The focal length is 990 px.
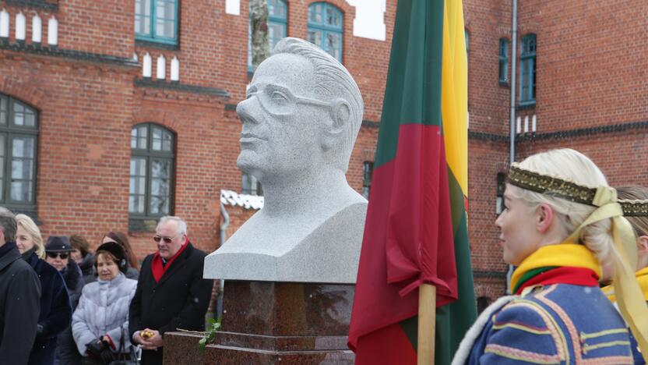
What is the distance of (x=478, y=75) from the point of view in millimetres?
24312

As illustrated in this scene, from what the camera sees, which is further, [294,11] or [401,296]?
[294,11]

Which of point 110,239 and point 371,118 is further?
point 371,118

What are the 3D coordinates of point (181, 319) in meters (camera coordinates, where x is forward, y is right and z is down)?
(6.70, -0.96, 0.92)

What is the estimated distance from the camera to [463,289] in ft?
12.7

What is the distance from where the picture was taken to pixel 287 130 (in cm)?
572

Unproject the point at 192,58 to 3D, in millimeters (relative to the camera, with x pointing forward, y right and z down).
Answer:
(19266, -2543, -2392)

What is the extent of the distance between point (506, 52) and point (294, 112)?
20.0 meters

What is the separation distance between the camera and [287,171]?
5746 millimetres

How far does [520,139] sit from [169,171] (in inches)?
378

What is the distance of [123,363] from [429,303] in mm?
4292

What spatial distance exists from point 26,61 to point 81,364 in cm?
949

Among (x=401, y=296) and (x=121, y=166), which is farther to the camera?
(x=121, y=166)

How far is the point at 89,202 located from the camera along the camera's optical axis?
1627 centimetres

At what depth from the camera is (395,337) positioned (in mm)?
3746

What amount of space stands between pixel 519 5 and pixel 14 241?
20439 millimetres

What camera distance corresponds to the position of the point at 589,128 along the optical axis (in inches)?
887

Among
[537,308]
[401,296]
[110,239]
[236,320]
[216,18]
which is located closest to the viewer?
[537,308]

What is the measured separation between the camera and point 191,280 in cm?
694

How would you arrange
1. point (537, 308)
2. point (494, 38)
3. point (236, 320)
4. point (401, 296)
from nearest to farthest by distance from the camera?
point (537, 308) → point (401, 296) → point (236, 320) → point (494, 38)

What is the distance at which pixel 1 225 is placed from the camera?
603 centimetres

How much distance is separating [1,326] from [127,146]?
10830 millimetres

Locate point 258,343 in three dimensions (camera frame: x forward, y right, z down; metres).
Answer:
(5.46, -0.36, 0.88)
